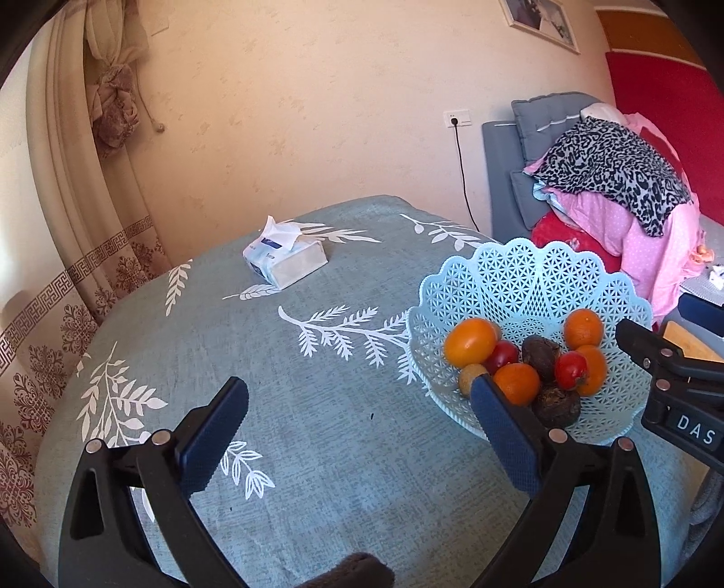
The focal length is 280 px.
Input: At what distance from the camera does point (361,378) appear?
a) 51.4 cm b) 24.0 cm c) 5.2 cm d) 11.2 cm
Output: b
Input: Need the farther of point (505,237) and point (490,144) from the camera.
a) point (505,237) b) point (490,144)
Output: a
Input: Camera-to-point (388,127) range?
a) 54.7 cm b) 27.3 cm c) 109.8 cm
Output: c
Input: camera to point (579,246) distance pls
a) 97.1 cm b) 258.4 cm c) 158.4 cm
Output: a
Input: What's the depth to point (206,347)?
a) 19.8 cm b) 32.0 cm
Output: b
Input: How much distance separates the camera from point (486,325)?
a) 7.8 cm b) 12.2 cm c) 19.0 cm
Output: c
